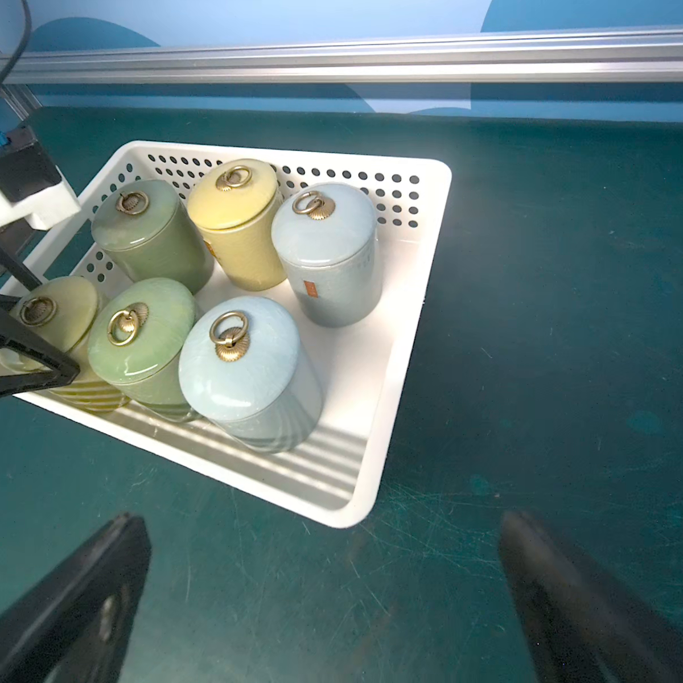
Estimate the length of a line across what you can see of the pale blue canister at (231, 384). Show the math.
True size: about 7.8 cm
Opposite edges: (188, 402), (307, 354)
Size in pixels = sqrt((307 - 188)^2 + (402 - 354)^2) = 128 px
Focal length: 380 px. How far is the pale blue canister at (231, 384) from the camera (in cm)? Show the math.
Distance = focal length * true size / size in pixels = 380 * 7.8 / 128 = 23.2 cm
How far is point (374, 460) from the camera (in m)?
0.21
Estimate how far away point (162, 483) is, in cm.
30.3
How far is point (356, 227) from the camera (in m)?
0.28
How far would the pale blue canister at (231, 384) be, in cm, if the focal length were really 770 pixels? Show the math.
Distance = focal length * true size / size in pixels = 770 * 7.8 / 128 = 46.9 cm
